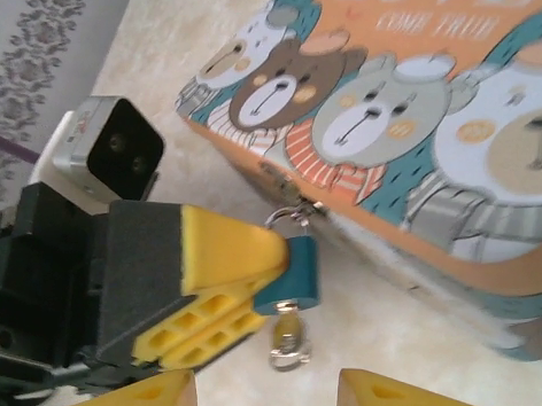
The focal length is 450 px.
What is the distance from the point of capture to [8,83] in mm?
629

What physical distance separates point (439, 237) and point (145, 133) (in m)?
0.16

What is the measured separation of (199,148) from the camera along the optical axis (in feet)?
1.29

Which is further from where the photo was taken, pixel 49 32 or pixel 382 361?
pixel 49 32

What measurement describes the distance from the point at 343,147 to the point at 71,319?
4.47 inches

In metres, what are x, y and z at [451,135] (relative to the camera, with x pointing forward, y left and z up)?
(0.128, -0.051, 0.019)

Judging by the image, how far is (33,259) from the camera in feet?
0.51

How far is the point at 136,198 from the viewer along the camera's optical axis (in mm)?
223

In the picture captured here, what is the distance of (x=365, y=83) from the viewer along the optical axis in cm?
15.9

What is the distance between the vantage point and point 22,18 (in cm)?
62.9

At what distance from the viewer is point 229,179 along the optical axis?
1.138 feet

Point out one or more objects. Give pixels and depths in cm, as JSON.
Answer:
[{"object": "padlock", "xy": [297, 274], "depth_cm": 15.7}, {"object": "key", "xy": [287, 341], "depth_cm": 14.8}]

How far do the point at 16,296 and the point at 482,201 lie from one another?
0.14m

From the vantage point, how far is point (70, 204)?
0.578 ft

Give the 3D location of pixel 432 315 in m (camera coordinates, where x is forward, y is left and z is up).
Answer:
(0.207, -0.074, -0.052)

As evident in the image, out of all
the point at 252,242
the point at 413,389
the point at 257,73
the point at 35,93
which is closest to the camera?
the point at 413,389

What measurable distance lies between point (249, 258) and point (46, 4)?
0.66 meters

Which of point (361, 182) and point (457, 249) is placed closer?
point (457, 249)
